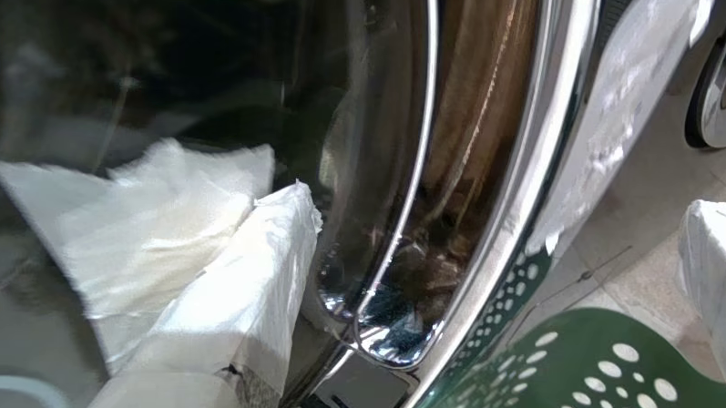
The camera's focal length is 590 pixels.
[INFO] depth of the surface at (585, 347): 44 centimetres
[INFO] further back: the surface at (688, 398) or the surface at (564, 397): The surface at (564, 397)
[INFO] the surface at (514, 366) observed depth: 46 centimetres
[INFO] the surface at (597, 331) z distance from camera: 42 centimetres
